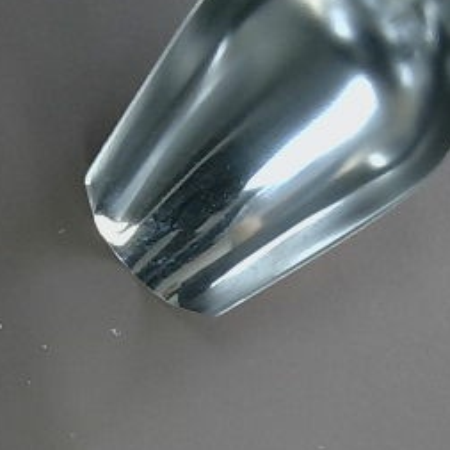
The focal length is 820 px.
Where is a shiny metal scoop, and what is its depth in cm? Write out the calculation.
Position in the image: (312, 88)
Endpoints: (194, 9), (433, 168)
Span in the image = √((433 - 194)² + (168 - 9)²) = 287 px
Actual span ≈ 9.6 cm
Depth = focal length × actual span / span in the image = 820 × 9.6 / 287 = 27.4 cm
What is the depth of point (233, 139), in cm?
28.8
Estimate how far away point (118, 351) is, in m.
0.317
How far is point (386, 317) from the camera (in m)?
0.316
